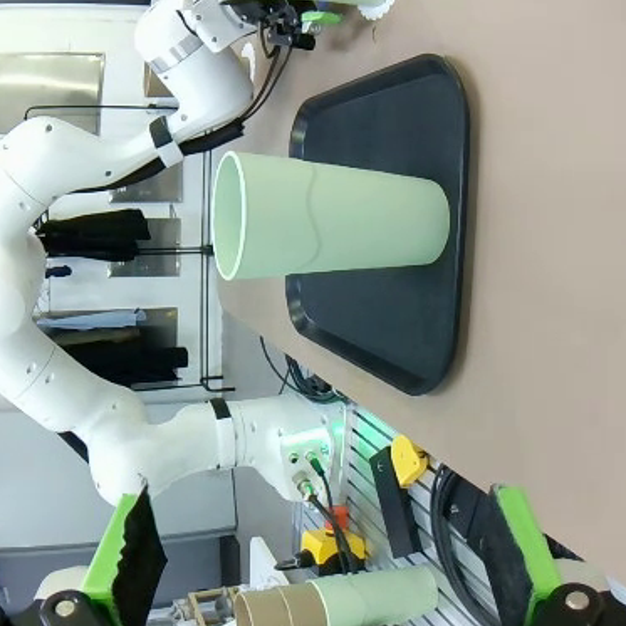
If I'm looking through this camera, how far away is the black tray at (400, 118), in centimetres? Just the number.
48.3
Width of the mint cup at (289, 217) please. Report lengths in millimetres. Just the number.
72
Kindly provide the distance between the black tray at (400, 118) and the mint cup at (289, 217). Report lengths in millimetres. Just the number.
176
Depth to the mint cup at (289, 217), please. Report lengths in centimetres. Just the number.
37.4
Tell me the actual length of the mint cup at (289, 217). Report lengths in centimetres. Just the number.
17.3
